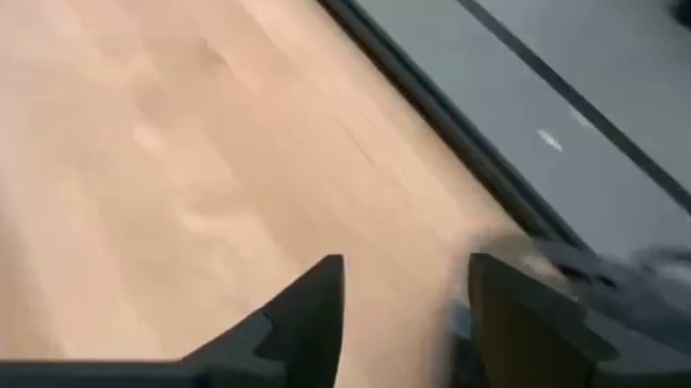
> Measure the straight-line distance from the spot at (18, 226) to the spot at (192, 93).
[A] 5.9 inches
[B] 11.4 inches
[A] 5.9 inches
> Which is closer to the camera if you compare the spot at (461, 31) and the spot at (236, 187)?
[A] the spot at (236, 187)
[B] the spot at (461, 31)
[A] the spot at (236, 187)
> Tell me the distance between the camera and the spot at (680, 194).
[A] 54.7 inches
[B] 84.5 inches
[A] 54.7 inches
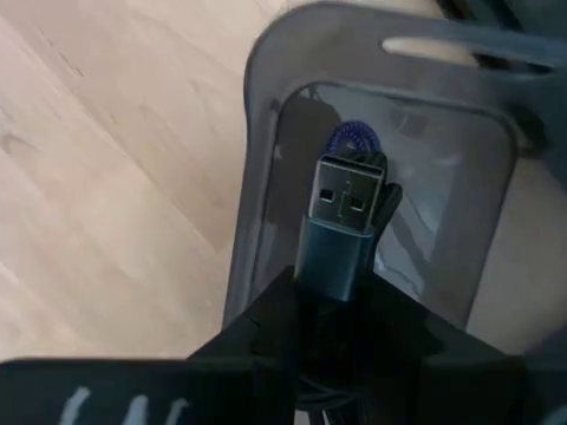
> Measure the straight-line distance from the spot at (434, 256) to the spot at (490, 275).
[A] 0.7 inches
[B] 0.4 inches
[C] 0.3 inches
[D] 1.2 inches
[D] 1.2 inches
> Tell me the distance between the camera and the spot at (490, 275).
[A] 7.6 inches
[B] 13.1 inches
[A] 7.6 inches
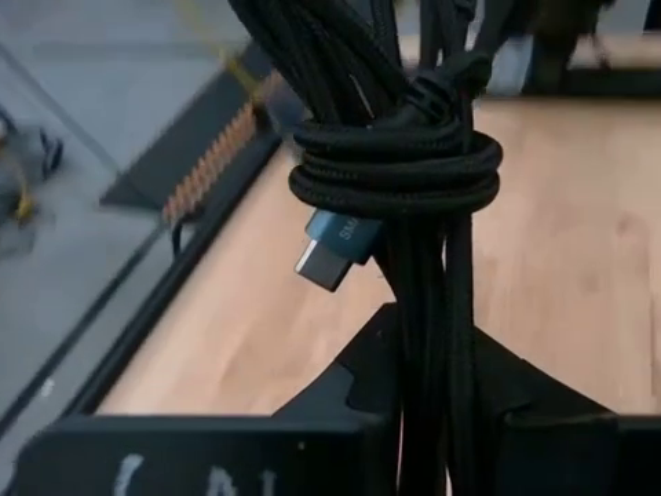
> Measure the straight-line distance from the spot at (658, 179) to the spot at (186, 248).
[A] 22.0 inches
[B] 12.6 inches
[A] 22.0 inches
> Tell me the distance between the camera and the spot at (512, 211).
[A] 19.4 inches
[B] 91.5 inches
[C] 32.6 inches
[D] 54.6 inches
[A] 19.4 inches
